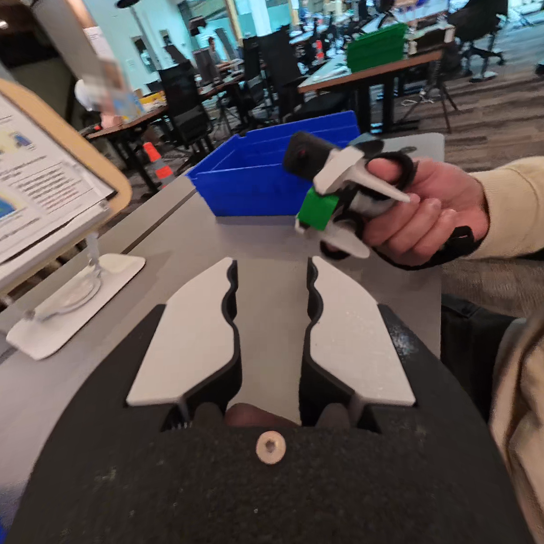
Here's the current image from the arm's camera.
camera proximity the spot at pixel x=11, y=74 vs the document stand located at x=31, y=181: The document stand located at x=31, y=181.
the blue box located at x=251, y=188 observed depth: 17.4 in.
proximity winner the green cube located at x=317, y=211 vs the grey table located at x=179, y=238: The green cube.
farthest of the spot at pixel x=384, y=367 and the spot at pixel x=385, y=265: The spot at pixel x=385, y=265.
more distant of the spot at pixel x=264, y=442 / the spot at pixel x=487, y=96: The spot at pixel x=487, y=96.
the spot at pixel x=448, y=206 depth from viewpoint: 8.7 in.
